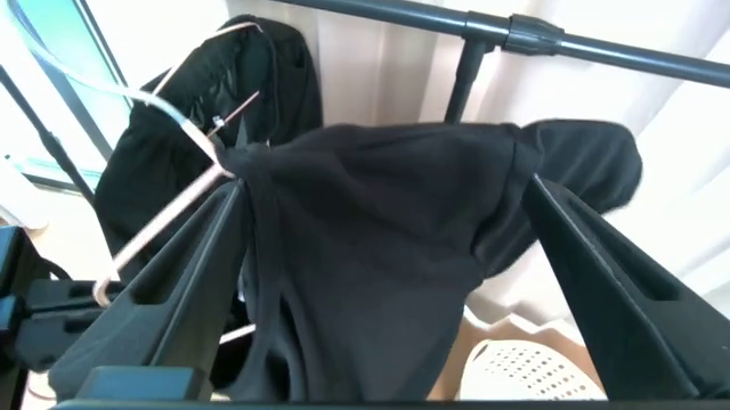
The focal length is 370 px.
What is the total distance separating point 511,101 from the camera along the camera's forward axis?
0.665 meters

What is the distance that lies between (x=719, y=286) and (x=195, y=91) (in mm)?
1284

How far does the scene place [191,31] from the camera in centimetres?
96.8

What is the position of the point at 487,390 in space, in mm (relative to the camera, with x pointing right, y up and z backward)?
(404, -600, -1175)

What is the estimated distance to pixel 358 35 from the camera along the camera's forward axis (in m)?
0.677

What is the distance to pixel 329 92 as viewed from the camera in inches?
30.74

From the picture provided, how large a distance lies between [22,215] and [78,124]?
14.03 inches

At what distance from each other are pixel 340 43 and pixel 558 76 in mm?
392

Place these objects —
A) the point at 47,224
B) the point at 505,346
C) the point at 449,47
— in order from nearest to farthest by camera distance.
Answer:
the point at 449,47
the point at 505,346
the point at 47,224

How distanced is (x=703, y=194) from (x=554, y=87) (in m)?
0.385

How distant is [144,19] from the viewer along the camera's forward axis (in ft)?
3.248

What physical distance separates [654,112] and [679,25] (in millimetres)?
144

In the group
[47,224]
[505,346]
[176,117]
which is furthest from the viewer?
[47,224]

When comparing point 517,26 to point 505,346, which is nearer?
point 517,26

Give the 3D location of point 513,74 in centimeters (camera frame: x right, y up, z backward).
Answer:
(26.0, 22.6, -62.7)

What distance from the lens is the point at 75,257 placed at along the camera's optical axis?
1.258 m

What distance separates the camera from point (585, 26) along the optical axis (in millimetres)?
526

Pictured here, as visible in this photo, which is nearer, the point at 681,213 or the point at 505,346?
the point at 681,213

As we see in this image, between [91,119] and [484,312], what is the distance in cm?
145.1

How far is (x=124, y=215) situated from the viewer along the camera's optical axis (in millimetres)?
495

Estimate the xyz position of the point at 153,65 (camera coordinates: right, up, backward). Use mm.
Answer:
(-639, 427, -1102)

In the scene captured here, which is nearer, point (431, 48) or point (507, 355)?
point (431, 48)

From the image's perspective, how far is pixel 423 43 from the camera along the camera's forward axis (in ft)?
2.138
